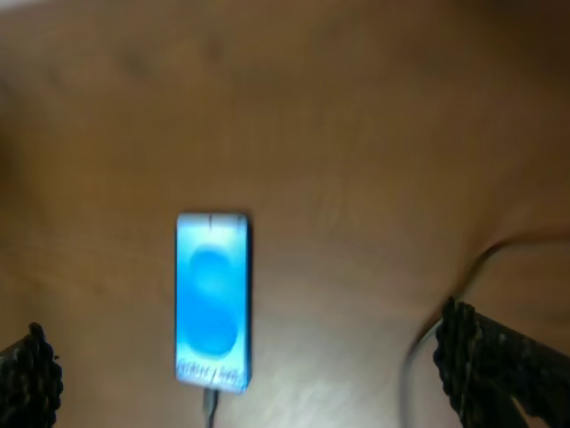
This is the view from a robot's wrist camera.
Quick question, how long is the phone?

6.5 inches

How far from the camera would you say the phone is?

14.2 inches

